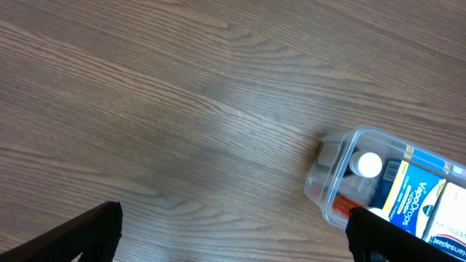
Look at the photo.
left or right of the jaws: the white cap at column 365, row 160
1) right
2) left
1)

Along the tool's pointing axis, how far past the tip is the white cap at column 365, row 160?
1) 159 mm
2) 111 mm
1)

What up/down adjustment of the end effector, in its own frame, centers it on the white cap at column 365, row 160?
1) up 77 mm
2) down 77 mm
2)

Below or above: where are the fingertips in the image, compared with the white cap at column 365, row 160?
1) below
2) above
1)

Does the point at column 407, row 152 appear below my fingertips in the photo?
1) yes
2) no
2)

